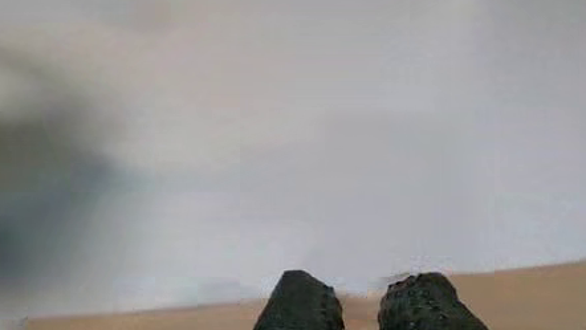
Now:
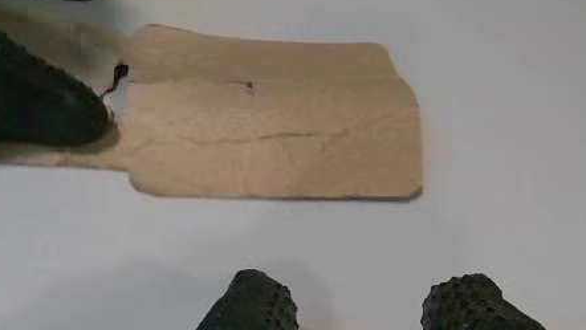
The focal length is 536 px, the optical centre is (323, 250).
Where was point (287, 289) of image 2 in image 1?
on the gripper
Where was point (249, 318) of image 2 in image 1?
on the gripper
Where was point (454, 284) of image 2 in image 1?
on the gripper
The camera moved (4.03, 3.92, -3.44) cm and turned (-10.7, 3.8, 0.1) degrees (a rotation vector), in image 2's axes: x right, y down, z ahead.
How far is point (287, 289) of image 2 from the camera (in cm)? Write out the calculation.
In image 1: it moves with the camera, so can't triangulate
Depth by eye ≈ 10.3 cm
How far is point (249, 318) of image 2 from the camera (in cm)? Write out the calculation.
In image 1: it moves with the camera, so can't triangulate
Depth by eye ≈ 7.9 cm
